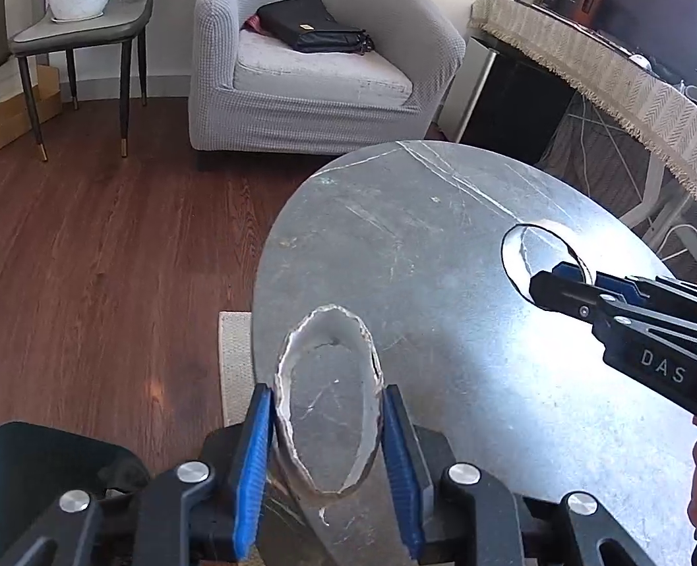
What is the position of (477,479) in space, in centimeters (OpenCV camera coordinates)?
(2.7, 4.0, 7.4)

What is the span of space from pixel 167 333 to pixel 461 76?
1.482 metres

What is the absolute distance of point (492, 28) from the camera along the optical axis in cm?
132.2

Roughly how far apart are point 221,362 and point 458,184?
56.9cm

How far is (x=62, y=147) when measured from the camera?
3.491 feet

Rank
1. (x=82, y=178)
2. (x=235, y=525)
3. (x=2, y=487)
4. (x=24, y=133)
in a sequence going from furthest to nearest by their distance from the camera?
1. (x=24, y=133)
2. (x=82, y=178)
3. (x=2, y=487)
4. (x=235, y=525)

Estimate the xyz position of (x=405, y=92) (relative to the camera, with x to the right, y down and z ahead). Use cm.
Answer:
(16.2, -52.1, 101.7)

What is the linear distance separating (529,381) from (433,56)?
995mm

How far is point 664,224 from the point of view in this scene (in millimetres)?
978

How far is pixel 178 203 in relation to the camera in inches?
39.48

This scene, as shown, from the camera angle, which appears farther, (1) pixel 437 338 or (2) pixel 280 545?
(2) pixel 280 545

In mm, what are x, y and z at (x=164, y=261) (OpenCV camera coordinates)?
(-422, -52, 865)

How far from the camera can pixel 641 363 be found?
119 millimetres

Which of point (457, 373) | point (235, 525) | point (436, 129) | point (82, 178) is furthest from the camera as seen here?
point (436, 129)

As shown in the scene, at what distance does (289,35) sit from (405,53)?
1.106 feet

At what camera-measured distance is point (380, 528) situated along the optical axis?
0.148 metres

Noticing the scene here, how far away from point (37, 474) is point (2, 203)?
92.1 centimetres

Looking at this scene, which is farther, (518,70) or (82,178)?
(518,70)

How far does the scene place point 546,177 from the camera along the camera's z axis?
0.431 m

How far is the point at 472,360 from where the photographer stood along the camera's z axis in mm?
221

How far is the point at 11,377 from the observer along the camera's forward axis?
22.60 inches

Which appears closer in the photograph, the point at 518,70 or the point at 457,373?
the point at 457,373

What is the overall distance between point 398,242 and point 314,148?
2.925ft
